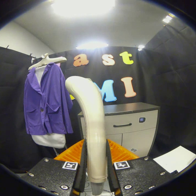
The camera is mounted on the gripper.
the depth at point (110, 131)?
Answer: Approximately 48.4 cm
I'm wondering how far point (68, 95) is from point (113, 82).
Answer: Approximately 65.4 cm
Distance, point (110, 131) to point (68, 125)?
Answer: Approximately 27.0 cm
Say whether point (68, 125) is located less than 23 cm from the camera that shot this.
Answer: No
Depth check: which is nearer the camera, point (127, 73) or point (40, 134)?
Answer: Point (40, 134)
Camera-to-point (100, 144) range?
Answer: Approximately 10.3 cm
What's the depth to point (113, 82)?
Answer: Approximately 107.1 cm
